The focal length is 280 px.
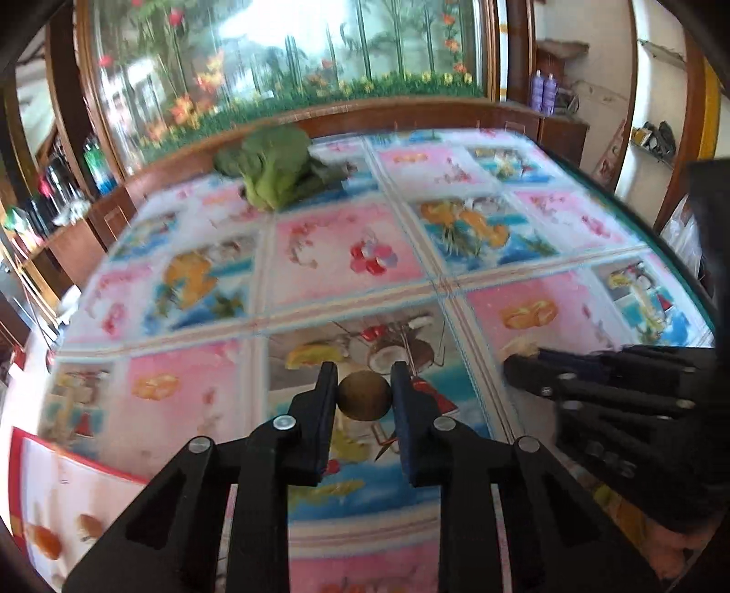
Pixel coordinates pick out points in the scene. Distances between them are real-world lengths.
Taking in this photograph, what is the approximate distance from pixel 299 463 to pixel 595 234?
0.355 metres

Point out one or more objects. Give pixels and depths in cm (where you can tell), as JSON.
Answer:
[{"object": "red-rimmed white tray", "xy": [76, 496]}, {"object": "fruit-print tablecloth", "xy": [338, 256], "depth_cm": 23.7}, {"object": "small round brown fruit", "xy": [364, 402], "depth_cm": 10.1}, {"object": "green leafy vegetable", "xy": [274, 169], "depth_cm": 27.3}, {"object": "chunk", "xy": [520, 349]}]

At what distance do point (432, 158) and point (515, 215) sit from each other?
16.6 cm

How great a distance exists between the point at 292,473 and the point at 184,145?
128.9cm

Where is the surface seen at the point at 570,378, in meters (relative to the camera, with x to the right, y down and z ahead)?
(0.092, 0.034, 0.096)

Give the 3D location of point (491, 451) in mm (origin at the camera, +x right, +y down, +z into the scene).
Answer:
(36, 42, 64)

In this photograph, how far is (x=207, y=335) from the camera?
19.2 centimetres

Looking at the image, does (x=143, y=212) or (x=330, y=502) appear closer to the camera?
(x=330, y=502)

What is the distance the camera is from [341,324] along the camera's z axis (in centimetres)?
18.9

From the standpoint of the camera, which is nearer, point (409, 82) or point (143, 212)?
point (143, 212)

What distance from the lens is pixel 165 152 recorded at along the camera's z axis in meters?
0.856

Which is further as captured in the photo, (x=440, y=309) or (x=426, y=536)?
(x=440, y=309)

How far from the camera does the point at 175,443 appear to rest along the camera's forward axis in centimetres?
13.5

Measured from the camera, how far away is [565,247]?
0.224 meters

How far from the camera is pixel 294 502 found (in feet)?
0.375

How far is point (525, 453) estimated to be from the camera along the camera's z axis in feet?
0.189

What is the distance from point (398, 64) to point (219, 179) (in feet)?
3.318

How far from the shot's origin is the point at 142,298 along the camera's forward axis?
0.232 meters
